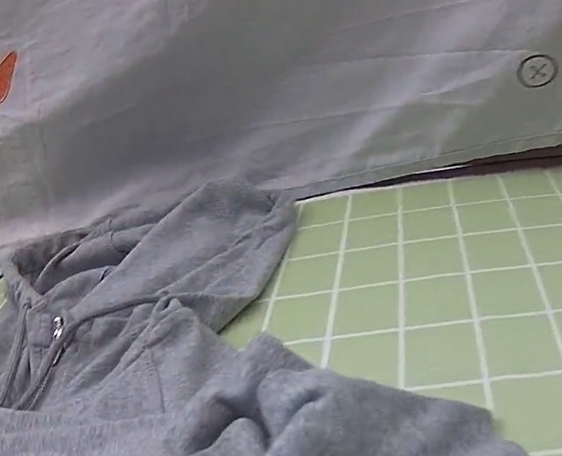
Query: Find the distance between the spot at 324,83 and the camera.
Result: 45.8 centimetres
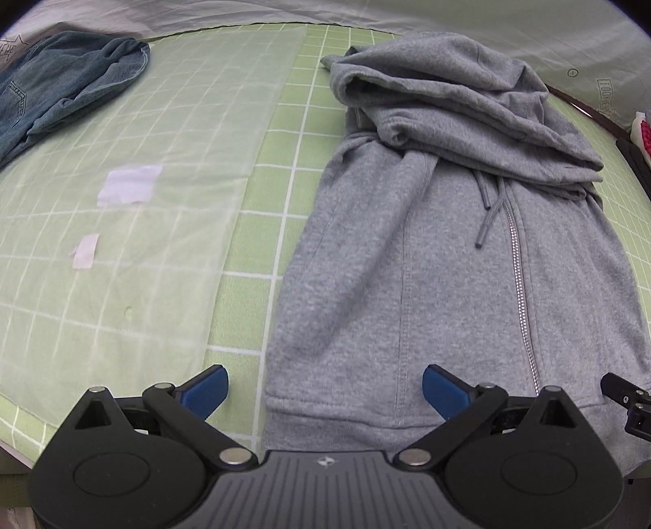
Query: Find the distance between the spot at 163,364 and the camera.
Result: 15.1 centimetres
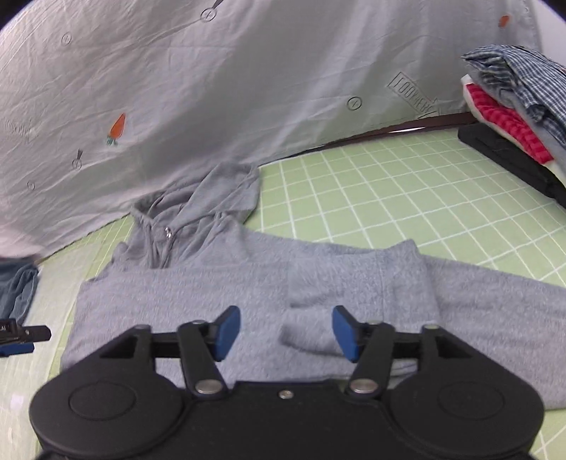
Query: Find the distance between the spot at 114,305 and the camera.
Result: 25.2 centimetres
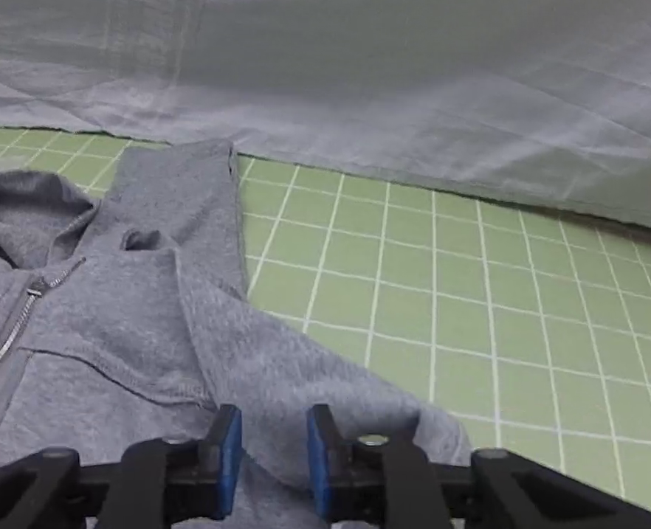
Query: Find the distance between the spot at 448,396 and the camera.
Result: 29.3 centimetres
